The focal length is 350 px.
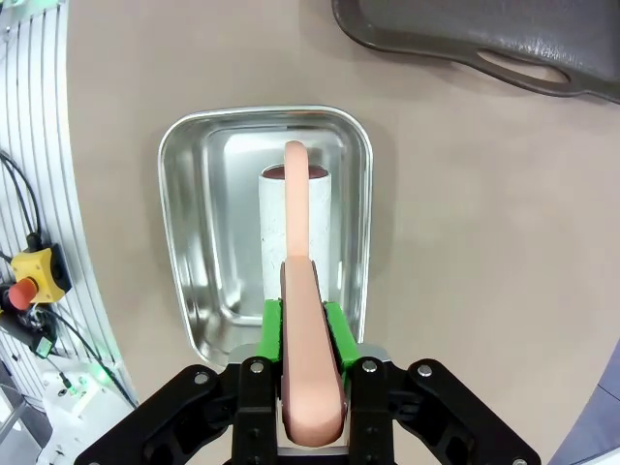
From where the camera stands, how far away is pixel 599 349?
30.6 centimetres

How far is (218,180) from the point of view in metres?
0.252

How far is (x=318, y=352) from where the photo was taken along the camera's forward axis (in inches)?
4.42

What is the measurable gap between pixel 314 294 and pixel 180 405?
2.86 inches

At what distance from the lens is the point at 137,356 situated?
32.1 centimetres

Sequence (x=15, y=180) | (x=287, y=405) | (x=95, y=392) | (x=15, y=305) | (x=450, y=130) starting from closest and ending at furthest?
1. (x=287, y=405)
2. (x=450, y=130)
3. (x=15, y=305)
4. (x=15, y=180)
5. (x=95, y=392)

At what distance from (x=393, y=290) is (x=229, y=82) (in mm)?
207

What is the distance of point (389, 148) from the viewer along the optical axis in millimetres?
242

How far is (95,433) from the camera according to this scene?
17.96 inches

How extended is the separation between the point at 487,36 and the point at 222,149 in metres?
0.214

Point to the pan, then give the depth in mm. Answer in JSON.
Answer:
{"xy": [195, 223], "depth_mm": 246}

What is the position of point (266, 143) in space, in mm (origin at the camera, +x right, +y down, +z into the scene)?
(-32, -68, 242)

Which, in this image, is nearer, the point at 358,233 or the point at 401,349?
the point at 358,233

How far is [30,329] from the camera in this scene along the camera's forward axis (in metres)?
0.456

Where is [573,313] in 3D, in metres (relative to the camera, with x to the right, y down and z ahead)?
(0.273, 0.077, 0.288)

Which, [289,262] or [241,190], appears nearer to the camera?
[289,262]

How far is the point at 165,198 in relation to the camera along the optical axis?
0.663ft

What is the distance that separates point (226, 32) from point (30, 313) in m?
0.566
